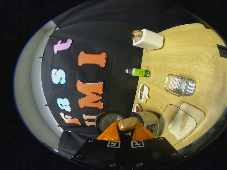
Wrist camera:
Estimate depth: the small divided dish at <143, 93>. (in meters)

~0.635 m

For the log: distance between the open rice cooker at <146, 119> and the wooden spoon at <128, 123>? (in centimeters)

~30.0 cm

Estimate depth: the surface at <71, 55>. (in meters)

~0.696 m

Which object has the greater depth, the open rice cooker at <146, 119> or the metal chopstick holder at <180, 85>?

The open rice cooker

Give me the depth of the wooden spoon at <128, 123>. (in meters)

~0.108 m

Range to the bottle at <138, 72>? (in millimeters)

~534 mm

